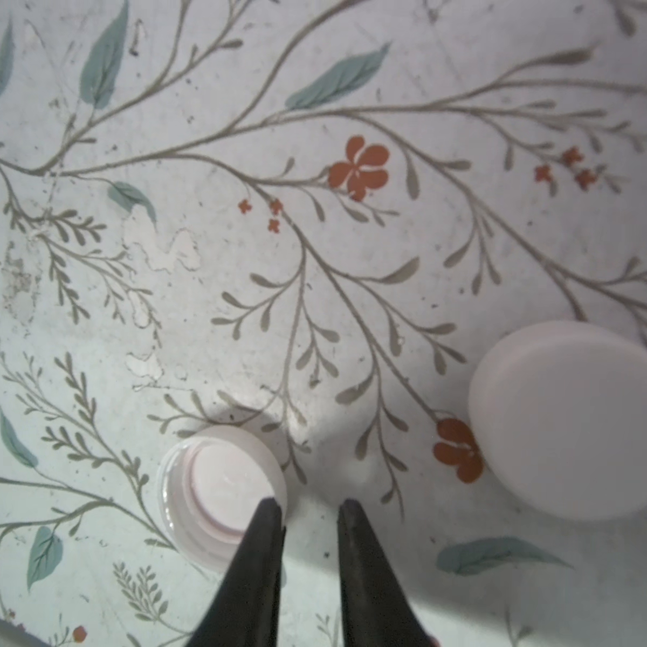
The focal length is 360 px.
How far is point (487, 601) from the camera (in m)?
0.10
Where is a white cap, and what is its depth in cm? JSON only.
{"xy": [578, 405], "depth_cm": 7.7}
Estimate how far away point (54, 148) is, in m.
0.12
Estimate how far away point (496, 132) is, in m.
0.09
